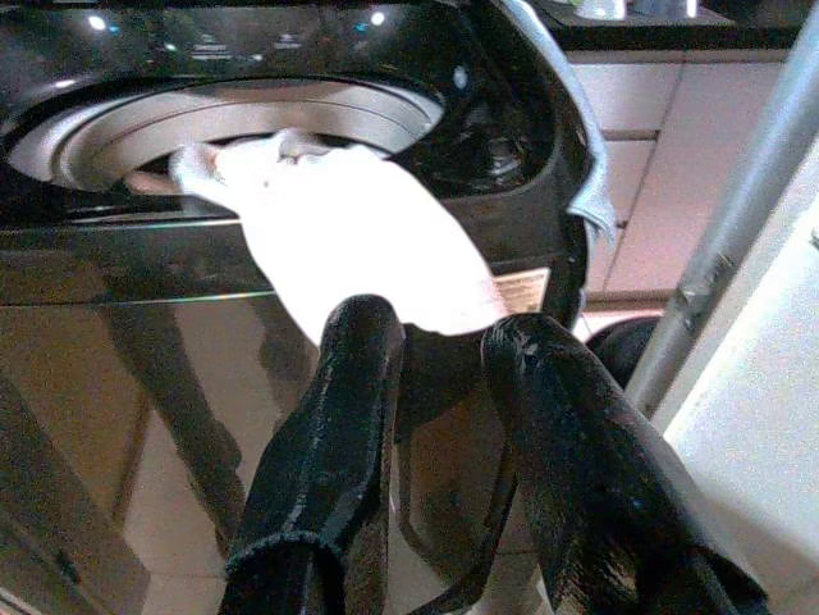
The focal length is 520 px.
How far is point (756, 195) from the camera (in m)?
0.271
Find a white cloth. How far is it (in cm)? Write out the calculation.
Position in the image: (339, 224)
Edges: (275, 290), (410, 174)
Span in the image = √((410 - 275)² + (290 - 174)²) = 178 px
True span ≈ 9.7 cm
Distance from the camera = focal length × true span / span in the image = 520 × 9.7 / 178 = 28.3 cm
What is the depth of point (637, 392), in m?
0.374
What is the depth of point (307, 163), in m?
0.292
